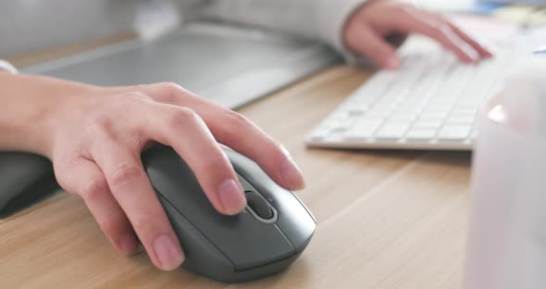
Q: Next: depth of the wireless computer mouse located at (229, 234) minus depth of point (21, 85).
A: About -0.119 m
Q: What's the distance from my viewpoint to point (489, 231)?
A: About 0.325 m
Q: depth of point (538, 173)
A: About 0.304 m
